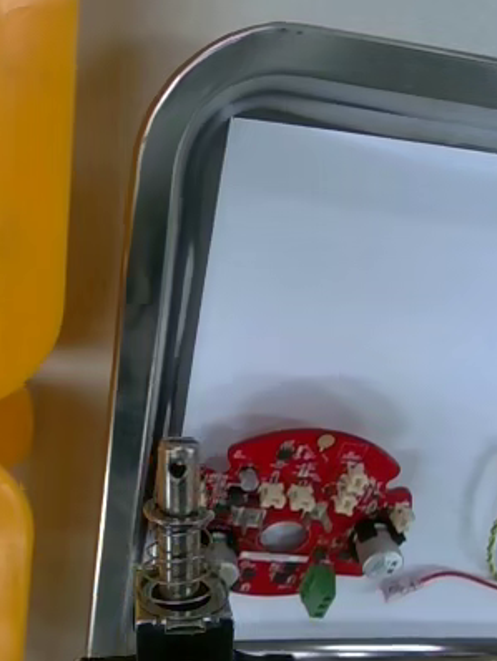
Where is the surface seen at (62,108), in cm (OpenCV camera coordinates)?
(-3.6, -4.3, 12.7)

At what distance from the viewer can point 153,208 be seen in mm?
175

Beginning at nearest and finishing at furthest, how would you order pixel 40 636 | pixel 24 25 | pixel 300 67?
1. pixel 24 25
2. pixel 300 67
3. pixel 40 636

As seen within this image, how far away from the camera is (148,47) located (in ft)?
0.61

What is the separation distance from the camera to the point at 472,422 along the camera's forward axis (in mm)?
257

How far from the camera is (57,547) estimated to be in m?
0.24

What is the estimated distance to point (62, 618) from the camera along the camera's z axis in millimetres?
256

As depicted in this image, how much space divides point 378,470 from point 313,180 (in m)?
0.11

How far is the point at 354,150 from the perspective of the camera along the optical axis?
0.685ft

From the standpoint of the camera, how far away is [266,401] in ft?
0.77

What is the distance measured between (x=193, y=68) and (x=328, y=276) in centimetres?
8.5

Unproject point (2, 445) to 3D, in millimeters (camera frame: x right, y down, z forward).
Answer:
(-77, 36, 196)

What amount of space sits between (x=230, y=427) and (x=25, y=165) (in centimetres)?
13.3

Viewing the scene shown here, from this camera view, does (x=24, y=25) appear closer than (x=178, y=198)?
Yes

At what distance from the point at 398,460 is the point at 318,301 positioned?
0.08 metres

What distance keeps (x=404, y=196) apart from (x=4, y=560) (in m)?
0.16

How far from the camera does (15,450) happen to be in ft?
0.68

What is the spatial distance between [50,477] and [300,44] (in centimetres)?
16.4

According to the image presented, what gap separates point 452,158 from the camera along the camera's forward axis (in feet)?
0.71

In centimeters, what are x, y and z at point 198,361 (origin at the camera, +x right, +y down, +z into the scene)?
(-1.7, 1.1, 22.4)

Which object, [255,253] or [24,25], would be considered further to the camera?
[255,253]

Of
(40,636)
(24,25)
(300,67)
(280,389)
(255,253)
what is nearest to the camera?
(24,25)

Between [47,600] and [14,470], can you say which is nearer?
[14,470]
